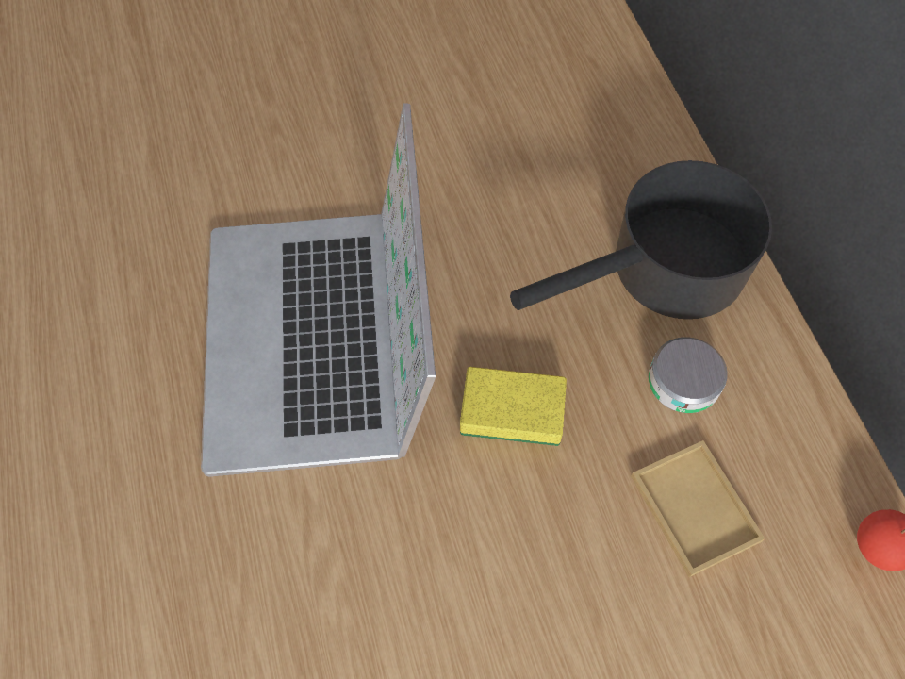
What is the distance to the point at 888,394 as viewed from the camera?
1.57m

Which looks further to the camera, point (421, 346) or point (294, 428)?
point (294, 428)

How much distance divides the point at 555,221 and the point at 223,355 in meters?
0.45

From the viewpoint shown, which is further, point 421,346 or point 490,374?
point 490,374

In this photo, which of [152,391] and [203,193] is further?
[203,193]

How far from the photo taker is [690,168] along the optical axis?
1.09 m

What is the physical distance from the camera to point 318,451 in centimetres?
100.6

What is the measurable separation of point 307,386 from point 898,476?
1.14 m

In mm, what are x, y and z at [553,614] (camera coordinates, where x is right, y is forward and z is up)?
(105, 932, -286)

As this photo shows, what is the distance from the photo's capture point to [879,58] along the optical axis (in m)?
1.36

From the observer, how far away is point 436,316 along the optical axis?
43.25 inches

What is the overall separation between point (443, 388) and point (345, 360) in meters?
0.12

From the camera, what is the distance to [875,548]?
91.6cm

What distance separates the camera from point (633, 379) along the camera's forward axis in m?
1.06

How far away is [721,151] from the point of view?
1930 mm

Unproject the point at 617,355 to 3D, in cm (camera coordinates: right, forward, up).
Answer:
(19.7, 107.1, -1.9)

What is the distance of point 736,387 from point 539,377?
0.23 metres
